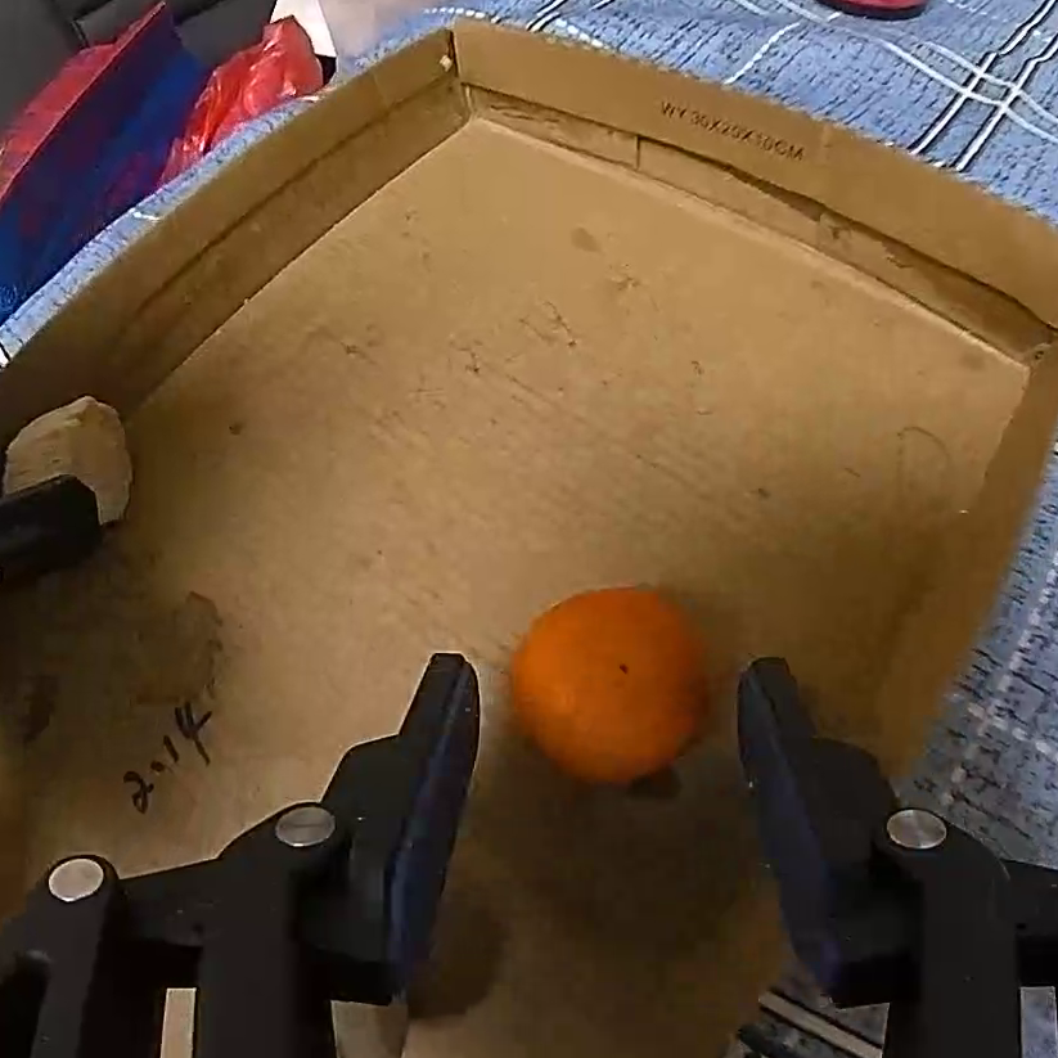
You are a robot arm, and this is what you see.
Prompt: Is the orange at (612, 680) under 0.7 inches wide? Return JSON.
Response: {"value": false}

Prompt: Going by the picture alone, is the shallow cardboard box at (744, 151) up or down from the orange at (612, 680)? One word. Return JSON.
Response: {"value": "up"}

Prompt: To get to the shallow cardboard box at (744, 151), which way along the depth axis does the orange at (612, 680) move, closer to the camera or farther from it? Return JSON.
Response: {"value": "farther"}

